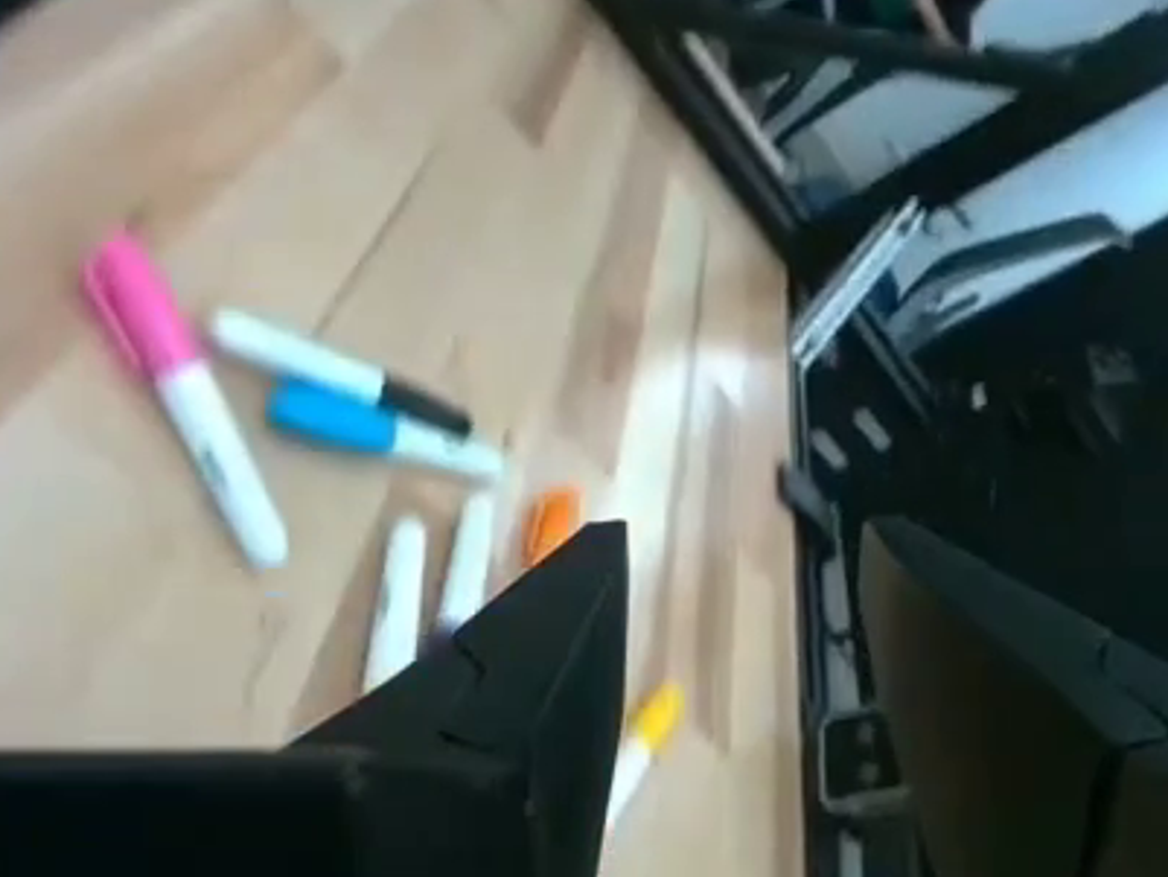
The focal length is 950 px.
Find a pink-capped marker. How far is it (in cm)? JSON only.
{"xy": [126, 289], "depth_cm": 22.1}
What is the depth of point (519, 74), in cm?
48.0
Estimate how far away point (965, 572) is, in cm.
8.9
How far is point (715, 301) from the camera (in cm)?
57.3
